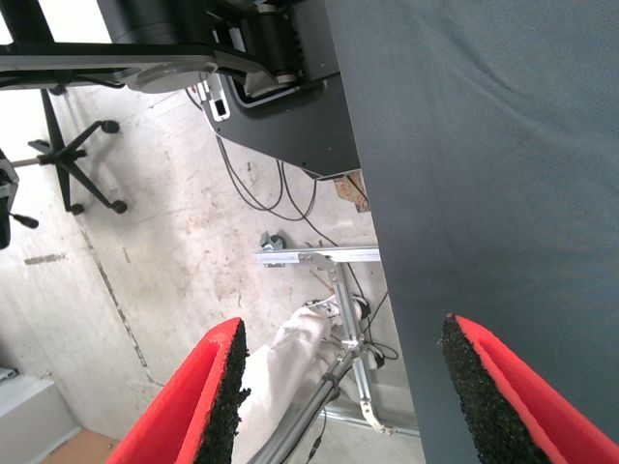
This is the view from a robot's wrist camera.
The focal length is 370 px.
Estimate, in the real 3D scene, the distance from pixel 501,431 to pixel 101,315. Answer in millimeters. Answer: 2828 mm.
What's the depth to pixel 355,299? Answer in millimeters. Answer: 1380 mm.
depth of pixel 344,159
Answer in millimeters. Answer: 928 mm.
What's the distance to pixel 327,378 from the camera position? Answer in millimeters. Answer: 1194 mm.
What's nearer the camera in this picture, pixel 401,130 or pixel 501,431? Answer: Pixel 501,431.
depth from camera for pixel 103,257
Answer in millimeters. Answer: 2217 mm.
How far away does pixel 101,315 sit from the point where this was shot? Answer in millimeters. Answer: 2457 mm.
